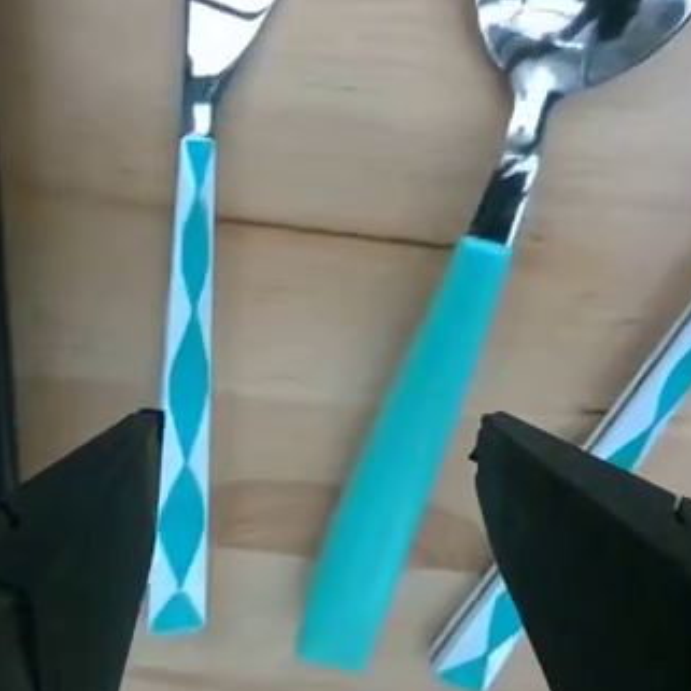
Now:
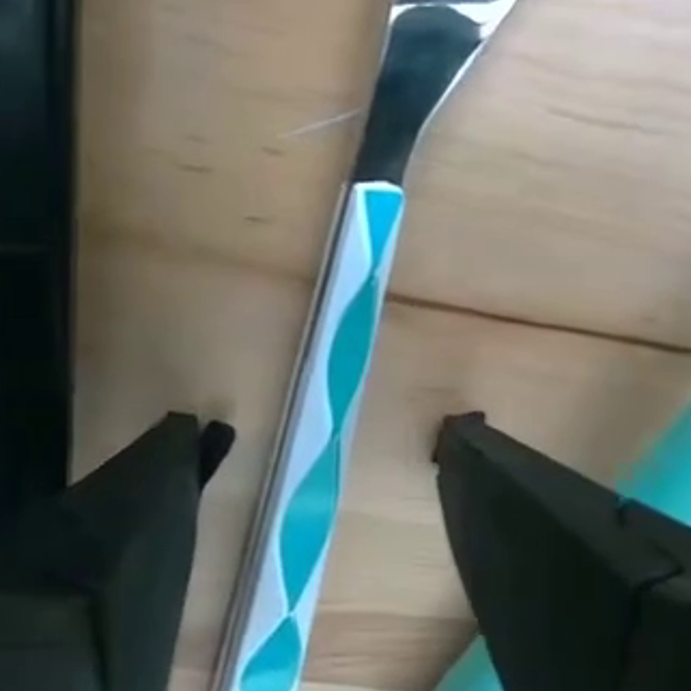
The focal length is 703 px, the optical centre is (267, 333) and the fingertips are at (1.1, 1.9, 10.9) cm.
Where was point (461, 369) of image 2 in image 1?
[286, 270]
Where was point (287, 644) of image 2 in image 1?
[190, 494]
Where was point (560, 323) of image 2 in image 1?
[348, 231]
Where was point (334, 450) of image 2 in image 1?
[196, 330]
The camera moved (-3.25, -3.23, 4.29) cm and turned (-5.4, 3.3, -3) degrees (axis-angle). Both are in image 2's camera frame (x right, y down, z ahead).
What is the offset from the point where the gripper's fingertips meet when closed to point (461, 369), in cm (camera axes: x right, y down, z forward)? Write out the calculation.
In image 1: (286, 270)
Lens distortion: small
With the camera's turn undone = (286, 270) rotated by (5.4, -3.3, 3) degrees = (251, 202)
Shift in x = 251 - 461 = -210 px
Pixels from centre = 251 - 267 = -16 px
Depth = (focal length * move right - pixels from centre * move ahead) / shift = (703 * (-3.25) - (-16) * 4.29) / (-210) = (-2284.75 - (-68.64)) / (-210) = -2216.11 / (-210) = 10.6 cm
Right of the camera = (x - centre x) * depth / focal length = (461 - 267) * 10.6 / 703 = 2.9 cm
Down from the camera = (y - centre y) * depth / focal length = (369 - 333) * 10.6 / 703 = 0.5 cm
From the fingertips = (right, down, depth) - fingertips = (2.9, 0.5, 10.6) - (1.1, 1.9, 10.9) = (1.8, -1.4, -0.3) cm
Is that point where the fingertips would close? maybe
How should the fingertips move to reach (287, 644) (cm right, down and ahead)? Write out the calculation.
In image 1: (190, 494)
Lens distortion: small
With the camera's turn undone = (190, 494) rotated by (5.4, -3.3, 3) degrees = (144, 421)
Shift in y = 421 - 644 = -223 px
Pixels from centre = 421 - 333 = 88 px
Depth = (focal length * move down - pixels from centre * move ahead) / shift = (703 * (-3.23) - 88 * 4.29) / (-223) = (-2270.69 - 377.52) / (-223) = -2648.21 / (-223) = 11.9 cm
Right of the camera = (x - centre x) * depth / focal length = (287 - 267) * 11.9 / 703 = 0.3 cm
Down from the camera = (y - centre y) * depth / focal length = (644 - 333) * 11.9 / 703 = 5.3 cm
From the fingertips = (right, down, depth) - fingertips = (0.3, 5.3, 11.9) - (1.1, 1.9, 10.9) = (-0.8, 3.4, 1.0) cm
Is that point where the fingertips would close? no
